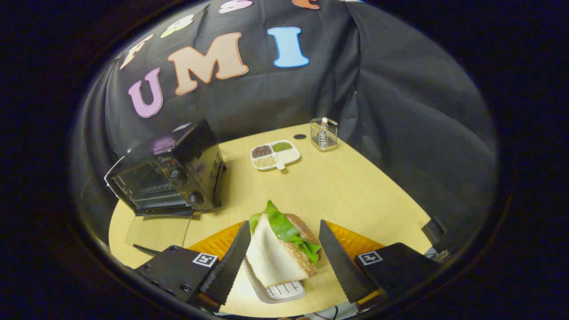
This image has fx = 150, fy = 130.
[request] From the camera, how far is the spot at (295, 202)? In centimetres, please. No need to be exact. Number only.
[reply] 32
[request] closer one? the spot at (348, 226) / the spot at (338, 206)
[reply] spot at (348, 226)
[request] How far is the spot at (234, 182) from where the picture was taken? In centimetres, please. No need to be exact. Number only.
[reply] 40
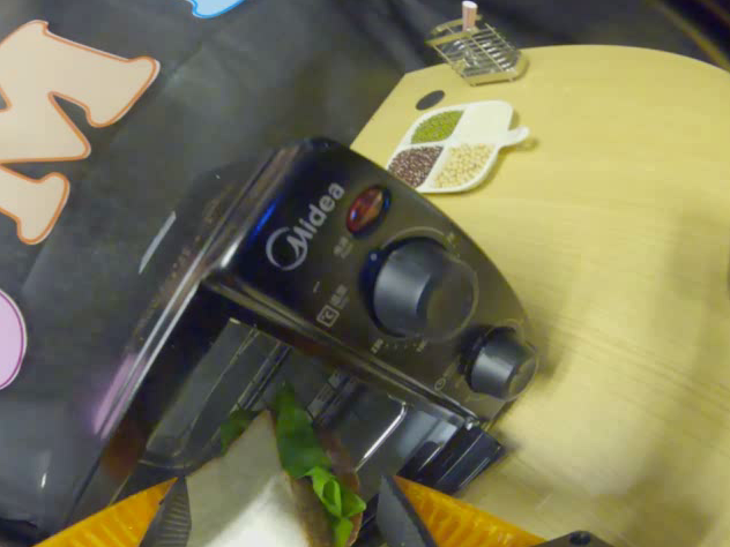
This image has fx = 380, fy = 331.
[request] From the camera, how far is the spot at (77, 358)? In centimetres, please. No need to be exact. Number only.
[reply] 49
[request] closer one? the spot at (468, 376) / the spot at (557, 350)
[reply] spot at (468, 376)
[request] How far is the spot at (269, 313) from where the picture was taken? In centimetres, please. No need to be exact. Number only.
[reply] 10
